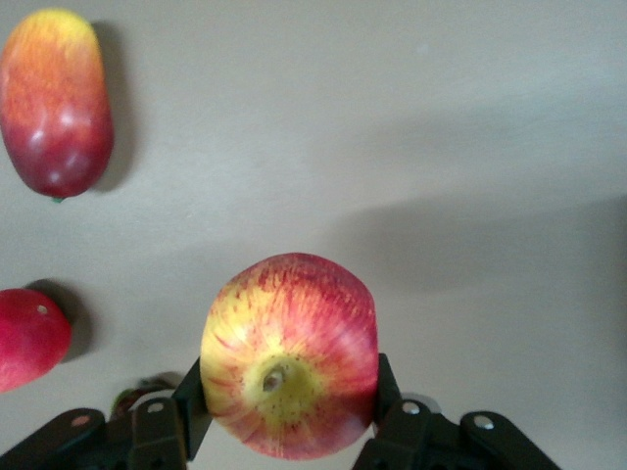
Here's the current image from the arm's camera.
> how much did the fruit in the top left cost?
Can't tell from the photo
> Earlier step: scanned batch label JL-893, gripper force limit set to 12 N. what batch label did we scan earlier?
The batch label scanned earlier was JL-893.
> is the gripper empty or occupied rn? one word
Occupied
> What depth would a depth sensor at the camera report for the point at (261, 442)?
127 millimeters
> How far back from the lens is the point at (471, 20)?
256 millimeters
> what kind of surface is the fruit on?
A plain, light grey surface
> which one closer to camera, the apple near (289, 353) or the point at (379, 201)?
The apple near (289, 353)
